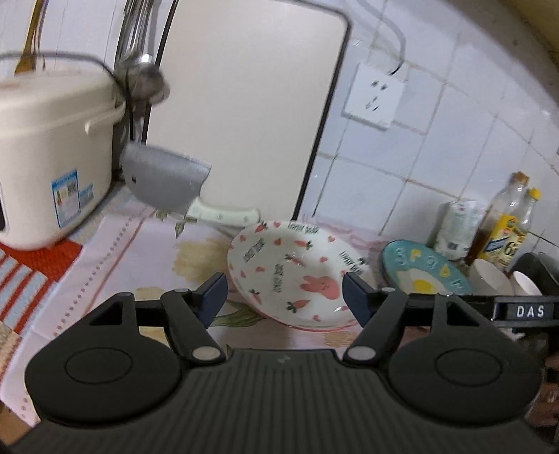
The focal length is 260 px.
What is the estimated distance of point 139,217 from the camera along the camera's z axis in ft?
1.18

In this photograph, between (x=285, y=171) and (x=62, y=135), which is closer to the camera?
(x=62, y=135)

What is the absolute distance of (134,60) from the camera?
0.28 meters

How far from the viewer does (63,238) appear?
0.921ft

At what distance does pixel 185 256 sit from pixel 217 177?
0.460ft

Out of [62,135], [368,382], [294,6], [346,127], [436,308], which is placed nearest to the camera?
[368,382]

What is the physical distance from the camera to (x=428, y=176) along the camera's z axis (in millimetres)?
453

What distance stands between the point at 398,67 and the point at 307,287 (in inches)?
14.82

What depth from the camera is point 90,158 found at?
11.06 inches

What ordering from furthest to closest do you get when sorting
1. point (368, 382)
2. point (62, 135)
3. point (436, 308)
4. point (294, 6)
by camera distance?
point (294, 6)
point (62, 135)
point (436, 308)
point (368, 382)

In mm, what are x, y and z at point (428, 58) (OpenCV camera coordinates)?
(255, -283, 328)

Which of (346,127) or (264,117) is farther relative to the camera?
(346,127)

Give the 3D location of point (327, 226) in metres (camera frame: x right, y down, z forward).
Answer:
(0.088, 0.000, 0.487)

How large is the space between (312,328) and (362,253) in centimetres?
21.9

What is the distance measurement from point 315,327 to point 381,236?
1.013ft

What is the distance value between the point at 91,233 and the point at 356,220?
1.536ft

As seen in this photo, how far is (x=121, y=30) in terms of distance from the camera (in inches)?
11.23

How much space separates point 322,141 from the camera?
1.400ft

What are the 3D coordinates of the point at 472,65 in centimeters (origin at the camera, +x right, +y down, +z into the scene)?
(35.8, -29.4, 31.9)

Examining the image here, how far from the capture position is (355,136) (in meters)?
0.42

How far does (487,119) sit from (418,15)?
249 millimetres

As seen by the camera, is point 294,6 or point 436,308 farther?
point 294,6

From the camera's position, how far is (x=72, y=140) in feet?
0.75
